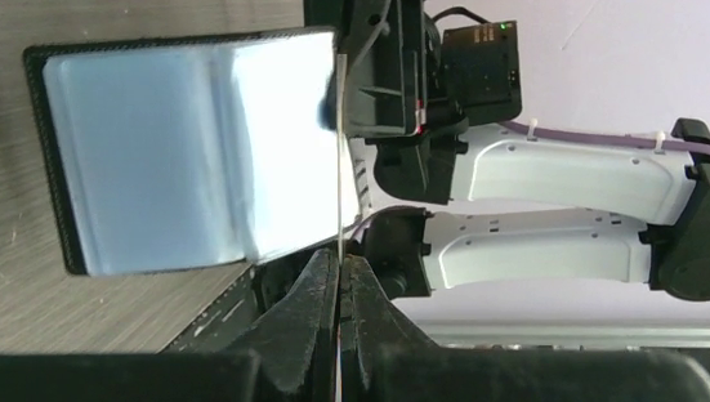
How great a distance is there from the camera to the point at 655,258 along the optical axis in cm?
45.9

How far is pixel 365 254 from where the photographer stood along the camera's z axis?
53.7 cm

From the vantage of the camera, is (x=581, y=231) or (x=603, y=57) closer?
(x=581, y=231)

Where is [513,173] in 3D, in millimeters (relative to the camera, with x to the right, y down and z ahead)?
(124, -22, 437)

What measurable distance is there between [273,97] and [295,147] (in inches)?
0.98

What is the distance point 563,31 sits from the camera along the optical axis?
737 millimetres

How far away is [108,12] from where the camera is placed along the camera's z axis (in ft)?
1.146

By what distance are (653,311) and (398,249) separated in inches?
20.09

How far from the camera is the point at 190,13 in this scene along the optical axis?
0.438 m

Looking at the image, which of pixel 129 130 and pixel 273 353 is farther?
pixel 129 130

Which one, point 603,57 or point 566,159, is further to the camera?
point 603,57

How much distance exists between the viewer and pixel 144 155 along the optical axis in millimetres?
221

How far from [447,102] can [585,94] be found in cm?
43.8

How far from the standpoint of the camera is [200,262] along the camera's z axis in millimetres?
237

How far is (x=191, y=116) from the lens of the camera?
221mm

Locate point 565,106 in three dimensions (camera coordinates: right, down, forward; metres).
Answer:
(0.289, -0.131, 0.768)

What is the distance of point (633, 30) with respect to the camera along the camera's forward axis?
0.717 m

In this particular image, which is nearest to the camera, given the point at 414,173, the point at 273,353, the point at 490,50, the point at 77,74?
the point at 273,353

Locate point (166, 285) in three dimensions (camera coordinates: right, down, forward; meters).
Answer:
(-0.134, 0.060, 0.393)

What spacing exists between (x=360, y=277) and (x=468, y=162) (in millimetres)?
331

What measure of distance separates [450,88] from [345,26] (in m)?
0.114

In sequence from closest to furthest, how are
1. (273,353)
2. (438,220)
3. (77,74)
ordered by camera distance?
(273,353), (77,74), (438,220)

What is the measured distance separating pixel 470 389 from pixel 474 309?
0.890 metres
